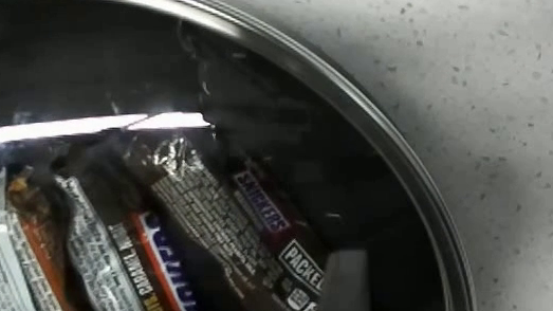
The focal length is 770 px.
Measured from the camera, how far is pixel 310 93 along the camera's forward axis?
312 millimetres

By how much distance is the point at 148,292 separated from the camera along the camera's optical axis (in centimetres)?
34.2

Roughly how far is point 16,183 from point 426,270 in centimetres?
16.8

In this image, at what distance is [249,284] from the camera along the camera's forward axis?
316mm

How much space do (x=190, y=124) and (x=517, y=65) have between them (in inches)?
5.21

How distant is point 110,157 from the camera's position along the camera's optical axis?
33.5 centimetres

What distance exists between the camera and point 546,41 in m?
0.295

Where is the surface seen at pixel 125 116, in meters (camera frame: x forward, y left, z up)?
(0.331, 0.059, 0.015)

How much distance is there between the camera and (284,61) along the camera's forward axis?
0.252 metres

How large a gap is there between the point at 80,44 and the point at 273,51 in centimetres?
10.2

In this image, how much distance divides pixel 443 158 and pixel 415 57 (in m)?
0.045

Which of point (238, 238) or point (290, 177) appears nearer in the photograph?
point (238, 238)

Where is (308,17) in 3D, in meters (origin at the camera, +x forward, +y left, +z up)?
(0.307, -0.013, 0.054)

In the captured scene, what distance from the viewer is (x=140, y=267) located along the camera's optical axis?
0.340 metres

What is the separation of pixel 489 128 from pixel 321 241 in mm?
87

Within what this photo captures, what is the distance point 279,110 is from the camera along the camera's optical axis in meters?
0.319

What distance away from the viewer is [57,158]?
1.115 ft

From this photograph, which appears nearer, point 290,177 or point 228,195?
point 228,195

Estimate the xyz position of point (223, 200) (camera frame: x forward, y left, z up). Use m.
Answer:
(0.308, 0.019, -0.018)

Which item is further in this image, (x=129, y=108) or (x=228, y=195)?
(x=129, y=108)

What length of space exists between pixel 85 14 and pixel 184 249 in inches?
4.08
